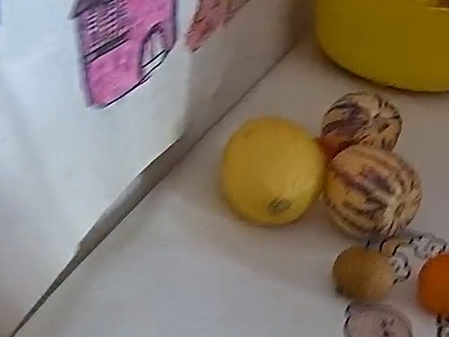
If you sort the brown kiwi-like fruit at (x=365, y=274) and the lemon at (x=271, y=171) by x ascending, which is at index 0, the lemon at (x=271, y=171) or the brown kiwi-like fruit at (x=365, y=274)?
The lemon
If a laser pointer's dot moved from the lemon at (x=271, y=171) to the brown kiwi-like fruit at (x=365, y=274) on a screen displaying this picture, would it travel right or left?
Right
